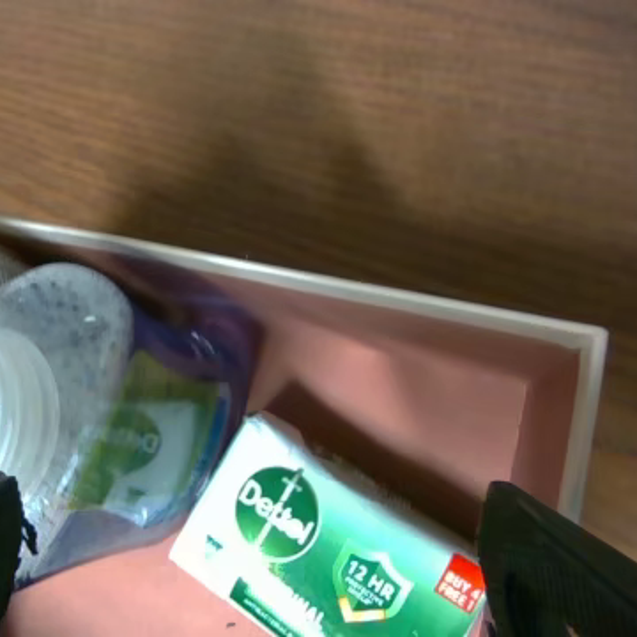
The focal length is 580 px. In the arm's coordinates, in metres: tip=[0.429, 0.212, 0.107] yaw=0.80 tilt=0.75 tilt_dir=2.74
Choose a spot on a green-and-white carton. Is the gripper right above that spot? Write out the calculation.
Green-and-white carton: at (331, 565)
Going straight down, the gripper lands at: (334, 501)
Gap right in the image ≈ -0.001 m
Gap up in the image ≈ -0.018 m
Image right, in the arm's axes = (cos(yaw), sin(yaw)) = (cos(0.80), sin(0.80)) = (0.697, 0.717)
Image up, in the arm's axes = (-sin(yaw), cos(yaw)) = (-0.717, 0.697)
Move = gap right × image right + gap up × image up = -0.001 × (0.697, 0.717) + (-0.018) × (-0.717, 0.697) = (0.012, -0.013) m
Target = tip + move = (0.429, 0.212) + (0.012, -0.013) = (0.441, 0.199) m
Distance to move = √(0.012² + (-0.013)²) = 0.018 m
Lined up (within 0.02 m)? 0.018 < 0.02, so yes
